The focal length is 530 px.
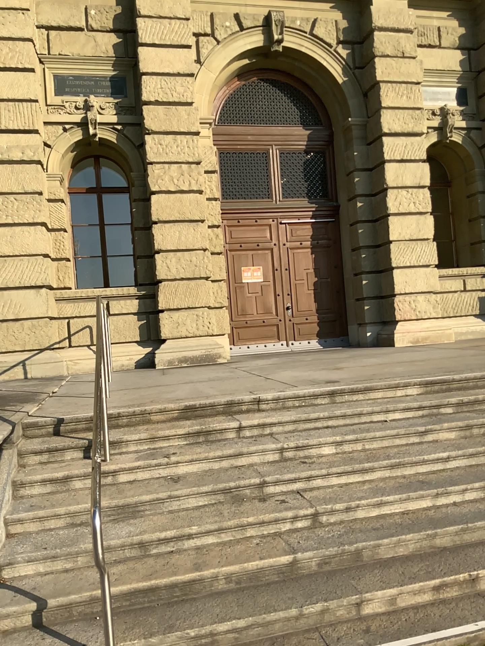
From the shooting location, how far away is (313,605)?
2.83 metres

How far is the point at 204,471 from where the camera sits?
12.5 feet

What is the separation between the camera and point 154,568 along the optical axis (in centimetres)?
303

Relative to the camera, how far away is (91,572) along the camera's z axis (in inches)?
119

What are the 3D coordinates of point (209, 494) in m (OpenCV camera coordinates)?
(-0.21, 1.21, 3.61)

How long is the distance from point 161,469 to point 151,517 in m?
0.46

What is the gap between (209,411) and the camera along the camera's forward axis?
14.6 ft

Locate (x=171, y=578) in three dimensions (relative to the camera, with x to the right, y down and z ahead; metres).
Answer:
(-0.39, 1.46, 2.97)

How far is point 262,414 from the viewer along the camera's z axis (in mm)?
4500

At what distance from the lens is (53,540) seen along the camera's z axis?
323 centimetres

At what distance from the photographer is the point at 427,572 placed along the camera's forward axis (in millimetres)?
3070

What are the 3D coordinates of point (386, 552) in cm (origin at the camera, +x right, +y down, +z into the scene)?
(87, 142, 321)

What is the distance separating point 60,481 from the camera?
368 cm

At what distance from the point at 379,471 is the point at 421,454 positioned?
18.8 inches

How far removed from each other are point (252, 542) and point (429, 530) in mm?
1143

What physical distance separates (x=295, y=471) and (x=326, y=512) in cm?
42
